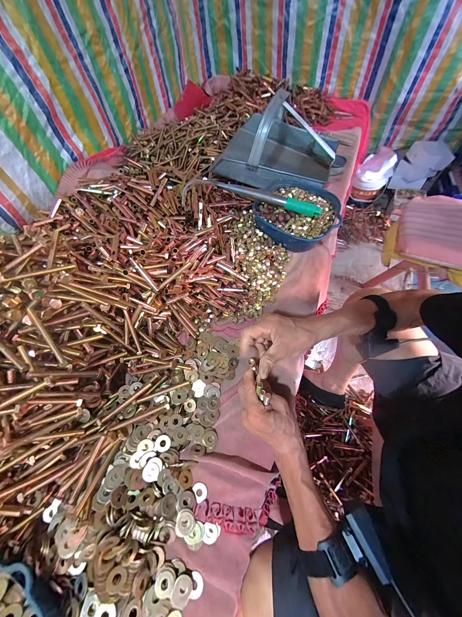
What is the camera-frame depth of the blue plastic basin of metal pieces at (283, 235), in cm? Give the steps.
Edges: (254, 216), (341, 216)
True span across the line of sight ~ 24.8 cm
Span in pixels = 341 - 254 = 87 px
Focal length ~ 210 px
Distance from the camera = focal length * true span / span in pixels = 210 * 24.8 / 87 = 59.9 cm
